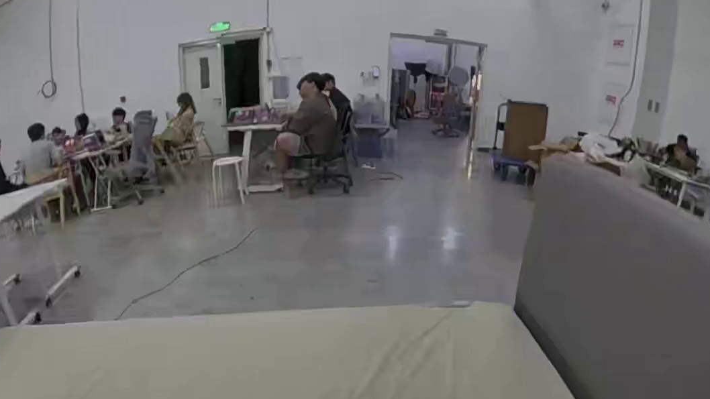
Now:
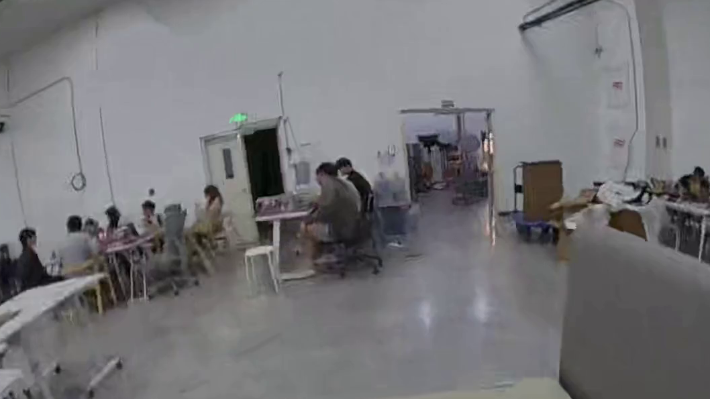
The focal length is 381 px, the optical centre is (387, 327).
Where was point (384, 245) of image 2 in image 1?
[356, 165]
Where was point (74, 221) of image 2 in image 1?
[40, 129]
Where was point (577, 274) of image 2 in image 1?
[545, 203]
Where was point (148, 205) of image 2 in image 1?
[118, 112]
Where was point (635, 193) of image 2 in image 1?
[619, 149]
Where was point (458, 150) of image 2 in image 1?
[445, 82]
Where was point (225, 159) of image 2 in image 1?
[202, 68]
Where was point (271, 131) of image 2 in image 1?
[253, 42]
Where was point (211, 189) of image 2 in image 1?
[184, 97]
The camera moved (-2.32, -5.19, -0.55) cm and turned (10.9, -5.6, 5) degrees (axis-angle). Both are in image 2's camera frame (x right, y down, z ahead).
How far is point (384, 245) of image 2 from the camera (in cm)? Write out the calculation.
In image 1: (356, 165)
Lens distortion: too large to triangulate
Depth by eye ≈ 532.6 cm
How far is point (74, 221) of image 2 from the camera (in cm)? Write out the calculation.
In image 1: (40, 129)
Lens distortion: too large to triangulate
Depth by eye ≈ 356.4 cm
